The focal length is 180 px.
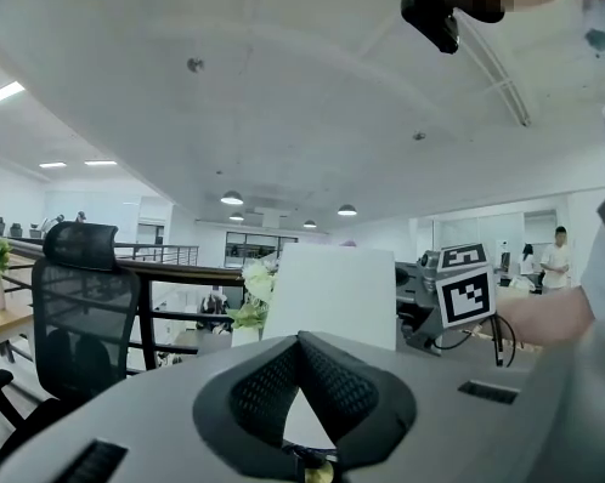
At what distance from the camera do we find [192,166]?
379.0 cm

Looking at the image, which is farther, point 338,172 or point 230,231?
point 230,231

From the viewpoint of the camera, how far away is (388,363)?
0.209 ft

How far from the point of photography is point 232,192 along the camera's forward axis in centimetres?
370.9

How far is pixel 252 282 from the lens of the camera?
0.42 metres

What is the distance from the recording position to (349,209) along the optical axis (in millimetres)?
4444

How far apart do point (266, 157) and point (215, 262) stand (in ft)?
15.92

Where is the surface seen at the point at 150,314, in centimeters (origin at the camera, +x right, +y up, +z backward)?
(-68.9, -33.5, -65.2)

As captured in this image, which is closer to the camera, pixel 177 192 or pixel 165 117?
pixel 165 117

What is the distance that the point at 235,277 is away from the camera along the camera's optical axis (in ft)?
2.56

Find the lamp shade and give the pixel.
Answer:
(332, 294)

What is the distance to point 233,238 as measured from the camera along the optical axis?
7.13 metres

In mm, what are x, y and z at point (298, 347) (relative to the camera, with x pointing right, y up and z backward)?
(-2, -63, -98)

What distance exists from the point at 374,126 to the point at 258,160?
2.57m

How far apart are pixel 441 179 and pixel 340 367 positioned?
14.730 ft

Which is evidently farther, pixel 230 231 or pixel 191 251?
pixel 230 231

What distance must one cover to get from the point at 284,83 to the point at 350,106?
1.08 meters

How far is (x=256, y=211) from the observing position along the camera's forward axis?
6337mm
